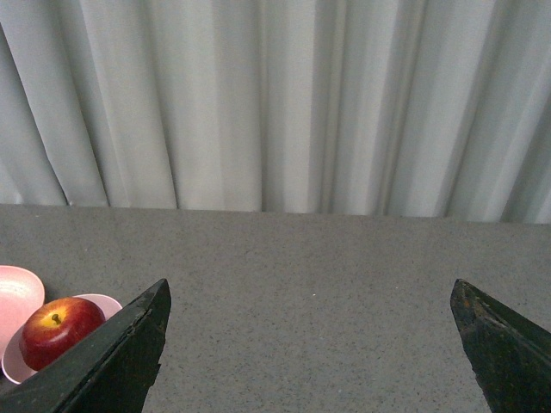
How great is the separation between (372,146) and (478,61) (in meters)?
0.21

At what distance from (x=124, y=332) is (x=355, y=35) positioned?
0.60 meters

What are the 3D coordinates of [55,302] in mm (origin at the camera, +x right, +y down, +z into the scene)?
(-244, 101, 375)

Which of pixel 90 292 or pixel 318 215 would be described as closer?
pixel 90 292

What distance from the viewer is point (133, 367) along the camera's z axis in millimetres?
78

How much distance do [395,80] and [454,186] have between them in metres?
0.28

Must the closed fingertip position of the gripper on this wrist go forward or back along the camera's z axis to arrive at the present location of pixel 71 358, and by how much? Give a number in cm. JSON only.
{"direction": "back", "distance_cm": 3.2}

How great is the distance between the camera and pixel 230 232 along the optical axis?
636mm

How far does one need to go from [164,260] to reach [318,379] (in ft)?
1.03

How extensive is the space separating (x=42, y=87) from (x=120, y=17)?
0.18m

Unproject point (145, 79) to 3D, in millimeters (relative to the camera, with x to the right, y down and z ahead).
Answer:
(-218, -220, 571)

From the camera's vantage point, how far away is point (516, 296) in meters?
0.50

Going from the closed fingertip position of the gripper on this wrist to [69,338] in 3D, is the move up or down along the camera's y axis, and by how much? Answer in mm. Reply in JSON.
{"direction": "down", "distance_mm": 107}

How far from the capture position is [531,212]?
27.16 inches

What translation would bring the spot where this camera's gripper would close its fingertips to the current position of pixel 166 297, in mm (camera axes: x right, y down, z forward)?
(-39, 2, -3)

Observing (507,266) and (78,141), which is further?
(78,141)

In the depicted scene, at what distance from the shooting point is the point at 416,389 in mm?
377

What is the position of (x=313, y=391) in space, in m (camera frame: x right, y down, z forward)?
(0.041, 0.199, 0.375)

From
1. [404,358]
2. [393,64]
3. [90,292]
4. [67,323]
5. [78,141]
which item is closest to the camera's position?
[67,323]

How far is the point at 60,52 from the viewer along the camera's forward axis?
21.93 inches

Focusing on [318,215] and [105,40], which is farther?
[318,215]

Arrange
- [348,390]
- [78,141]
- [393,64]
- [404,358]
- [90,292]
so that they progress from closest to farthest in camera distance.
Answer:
[348,390], [404,358], [90,292], [393,64], [78,141]

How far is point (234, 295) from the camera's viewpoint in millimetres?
498

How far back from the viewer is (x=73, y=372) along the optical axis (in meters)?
0.07

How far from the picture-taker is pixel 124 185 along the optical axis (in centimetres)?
68.0

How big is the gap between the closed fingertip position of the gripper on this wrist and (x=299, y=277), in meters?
0.44

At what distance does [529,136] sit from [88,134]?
812 millimetres
